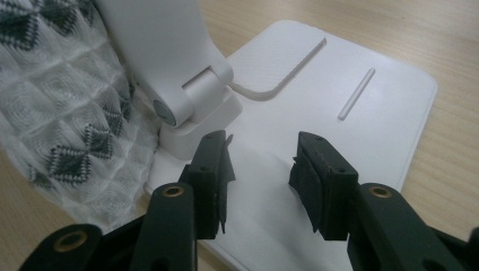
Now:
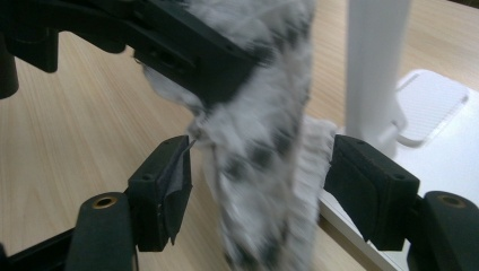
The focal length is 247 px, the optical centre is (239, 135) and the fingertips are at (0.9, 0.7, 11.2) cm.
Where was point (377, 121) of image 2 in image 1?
[175, 67]
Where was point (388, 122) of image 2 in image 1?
[202, 69]
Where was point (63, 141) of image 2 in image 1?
out of view
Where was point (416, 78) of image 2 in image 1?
[276, 28]
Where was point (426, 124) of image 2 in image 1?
[275, 74]
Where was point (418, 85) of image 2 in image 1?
[277, 34]
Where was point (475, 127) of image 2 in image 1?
[330, 72]
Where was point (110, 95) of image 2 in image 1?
out of view
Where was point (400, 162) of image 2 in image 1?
[244, 119]
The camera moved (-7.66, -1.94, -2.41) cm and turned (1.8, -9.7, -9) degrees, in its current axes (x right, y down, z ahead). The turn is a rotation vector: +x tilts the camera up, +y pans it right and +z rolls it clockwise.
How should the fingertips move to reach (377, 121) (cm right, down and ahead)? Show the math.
In image 1: (175, 67)
Lens distortion: small
Corrected for the turn = (175, 67) rotated by (-1.8, 9.7, 9) degrees = (229, 71)
Shift in x = 229 - 377 = -148 px
Pixels from centre = 229 - 239 = -10 px
Depth = (focal length * move right - pixels from centre * move ahead) / shift = (247 * (-7.66) - (-10) * (-2.41)) / (-148) = (-1892.02 - 24.1) / (-148) = -1916.12 / (-148) = 12.9 cm
Right of the camera = (x - centre x) * depth / focal length = (377 - 239) * 12.9 / 247 = 7.2 cm
Down from the camera = (y - centre y) * depth / focal length = (121 - 135) * 12.9 / 247 = -0.7 cm
From the fingertips = (right, down, depth) - fingertips = (7.2, -0.7, 12.9) - (0.9, 0.7, 11.2) = (6.3, -1.4, 1.7) cm
If I closed now, would that point be between the fingertips? no
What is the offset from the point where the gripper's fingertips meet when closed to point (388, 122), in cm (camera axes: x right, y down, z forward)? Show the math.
In image 1: (202, 69)
Lens distortion: small
Corrected for the turn = (202, 69) rotated by (-1.8, 9.7, 9) degrees = (254, 76)
Shift in x = 254 - 388 = -134 px
Pixels from centre = 254 - 239 = 15 px
Depth = (focal length * move right - pixels from centre * move ahead) / shift = (247 * (-7.66) - 15 * (-2.41)) / (-134) = (-1892.02 - (-36.15)) / (-134) = -1855.87 / (-134) = 13.8 cm
Right of the camera = (x - centre x) * depth / focal length = (388 - 239) * 13.8 / 247 = 8.3 cm
Down from the camera = (y - centre y) * depth / focal length = (122 - 135) * 13.8 / 247 = -0.7 cm
From the fingertips = (right, down, depth) - fingertips = (8.3, -0.7, 13.8) - (0.9, 0.7, 11.2) = (7.4, -1.4, 2.6) cm
If I closed now, would that point be between the fingertips? no
